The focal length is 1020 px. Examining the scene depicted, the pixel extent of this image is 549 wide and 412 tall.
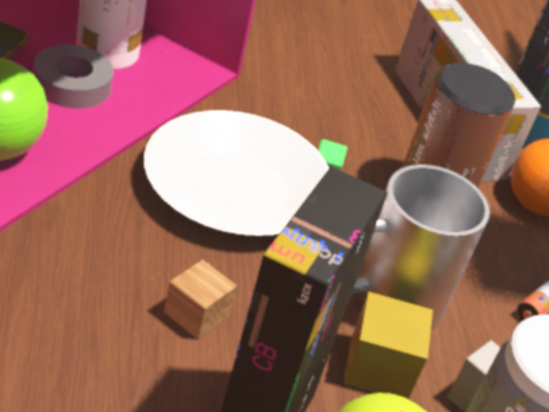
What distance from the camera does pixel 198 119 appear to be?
0.854m

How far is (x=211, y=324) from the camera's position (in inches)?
27.71

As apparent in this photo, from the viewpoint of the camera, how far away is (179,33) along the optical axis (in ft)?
3.142

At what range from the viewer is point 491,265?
32.33 inches

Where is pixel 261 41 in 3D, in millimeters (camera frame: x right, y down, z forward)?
(-12, -161, 1004)

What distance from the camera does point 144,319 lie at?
70.5 centimetres

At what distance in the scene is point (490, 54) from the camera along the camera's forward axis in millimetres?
908

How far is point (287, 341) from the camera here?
53.3 centimetres

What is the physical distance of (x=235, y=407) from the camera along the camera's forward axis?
581 millimetres

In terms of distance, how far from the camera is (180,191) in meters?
0.801
